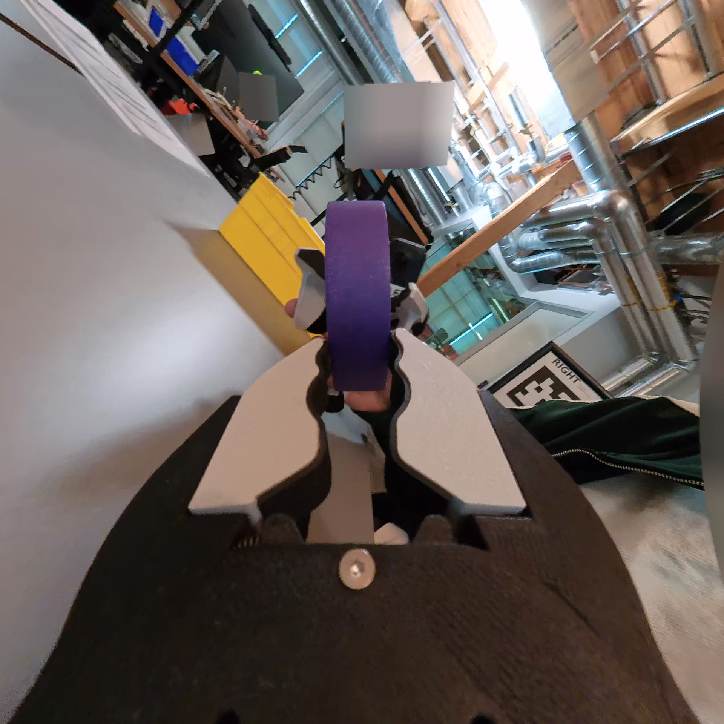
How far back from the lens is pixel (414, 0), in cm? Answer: 347.7
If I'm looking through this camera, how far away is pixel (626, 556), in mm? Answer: 256
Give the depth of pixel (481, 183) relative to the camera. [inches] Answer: 161.2
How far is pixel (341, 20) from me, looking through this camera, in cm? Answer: 422.1
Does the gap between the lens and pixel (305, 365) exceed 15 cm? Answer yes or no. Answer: no
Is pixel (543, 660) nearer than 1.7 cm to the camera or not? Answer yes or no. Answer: no
